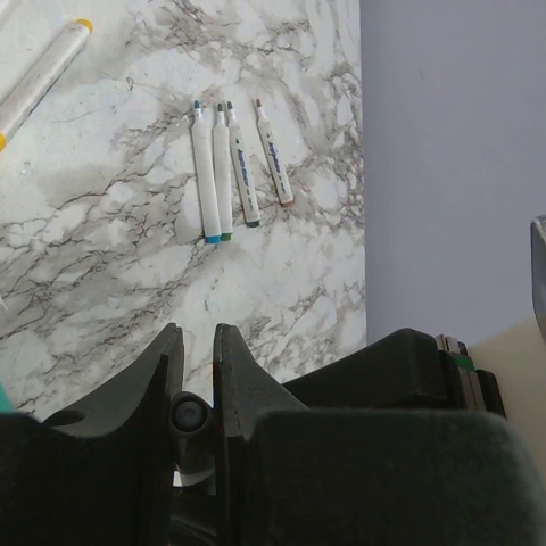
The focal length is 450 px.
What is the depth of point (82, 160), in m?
0.268
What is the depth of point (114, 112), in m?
0.285
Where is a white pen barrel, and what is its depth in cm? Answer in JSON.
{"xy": [66, 46], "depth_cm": 24.3}
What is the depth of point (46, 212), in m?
0.250
